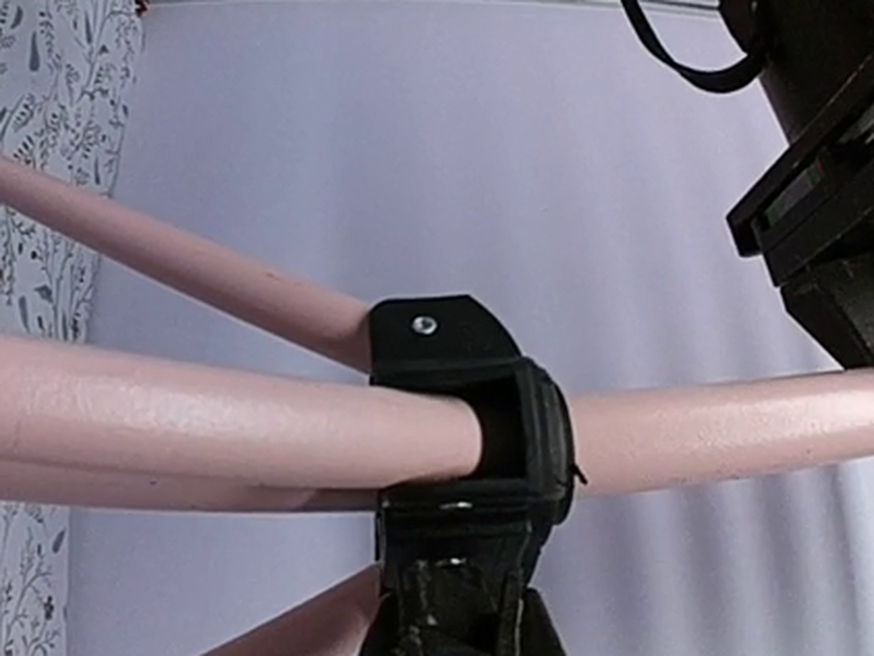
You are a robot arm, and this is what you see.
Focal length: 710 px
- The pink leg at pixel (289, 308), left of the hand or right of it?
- left
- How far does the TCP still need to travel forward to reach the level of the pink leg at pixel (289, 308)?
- 5.2 cm
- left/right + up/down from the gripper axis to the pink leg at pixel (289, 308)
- 3.1 cm to the left; 2.3 cm up
